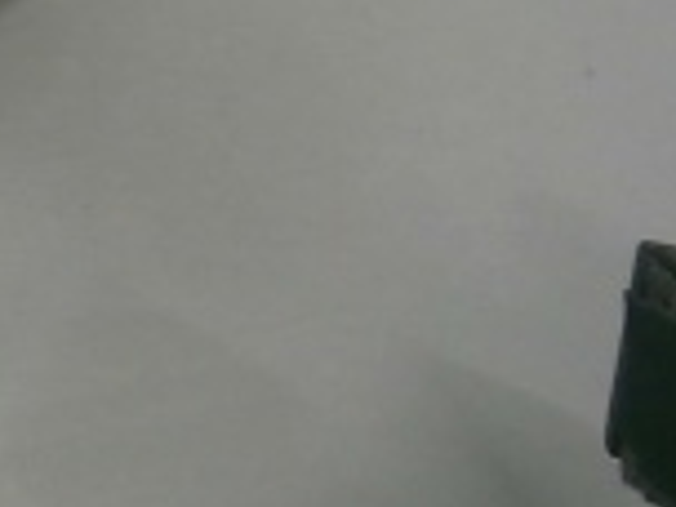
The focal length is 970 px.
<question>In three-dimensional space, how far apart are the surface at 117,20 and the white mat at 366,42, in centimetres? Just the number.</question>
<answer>3.9</answer>
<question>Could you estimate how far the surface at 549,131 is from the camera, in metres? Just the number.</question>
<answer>0.149</answer>
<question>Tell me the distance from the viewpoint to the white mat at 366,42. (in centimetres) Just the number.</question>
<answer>15.2</answer>
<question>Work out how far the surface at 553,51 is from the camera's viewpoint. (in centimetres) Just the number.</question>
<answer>15.5</answer>
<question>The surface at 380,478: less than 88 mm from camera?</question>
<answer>Nope.</answer>
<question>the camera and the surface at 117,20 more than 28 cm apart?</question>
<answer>Nope.</answer>
